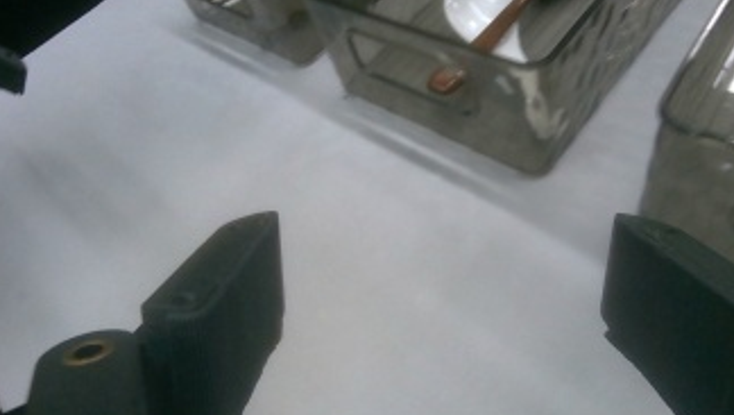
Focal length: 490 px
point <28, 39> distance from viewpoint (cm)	62.8
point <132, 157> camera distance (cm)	35.5
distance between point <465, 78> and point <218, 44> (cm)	25.8
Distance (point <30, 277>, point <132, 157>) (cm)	9.8
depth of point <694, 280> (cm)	7.1
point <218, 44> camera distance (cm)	40.6
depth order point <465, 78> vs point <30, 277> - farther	point <30, 277>
